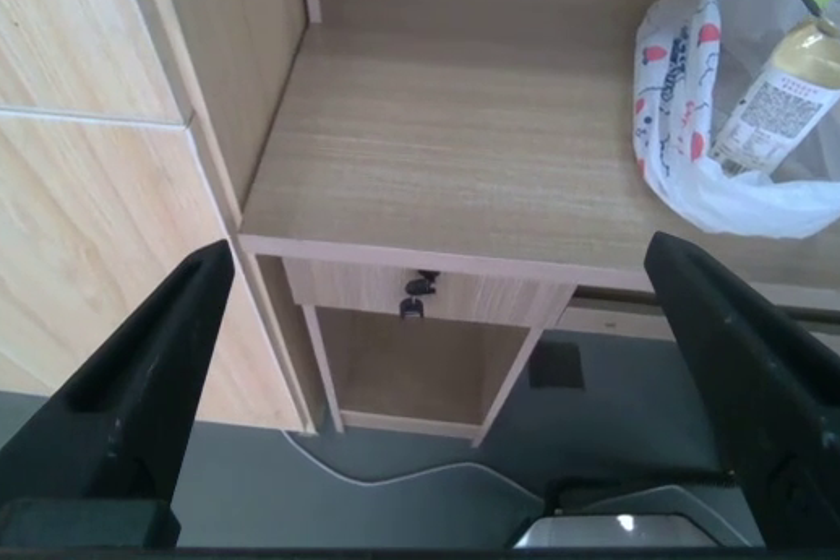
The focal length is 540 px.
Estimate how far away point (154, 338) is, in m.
0.10
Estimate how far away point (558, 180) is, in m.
0.52
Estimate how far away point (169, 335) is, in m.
0.10
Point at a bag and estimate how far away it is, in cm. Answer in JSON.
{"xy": [839, 168], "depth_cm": 44.9}
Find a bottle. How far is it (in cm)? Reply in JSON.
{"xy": [821, 56], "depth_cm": 40.5}
